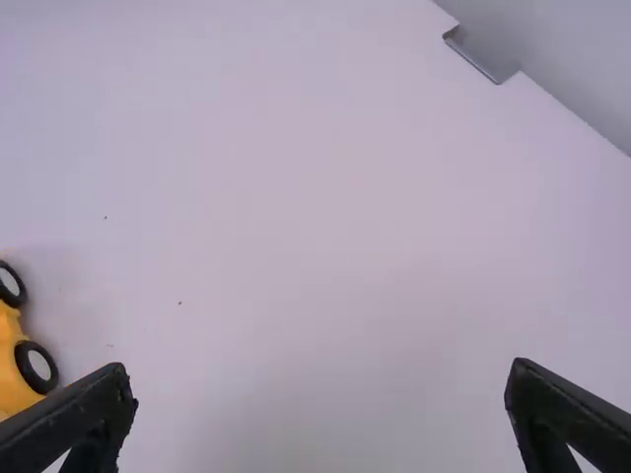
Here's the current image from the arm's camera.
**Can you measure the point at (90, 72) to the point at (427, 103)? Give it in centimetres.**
roughly 24.3 cm

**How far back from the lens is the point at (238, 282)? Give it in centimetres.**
roughly 22.2 cm

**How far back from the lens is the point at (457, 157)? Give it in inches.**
roughly 10.8 in

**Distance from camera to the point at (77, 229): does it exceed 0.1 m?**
yep

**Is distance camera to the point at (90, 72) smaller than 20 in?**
yep

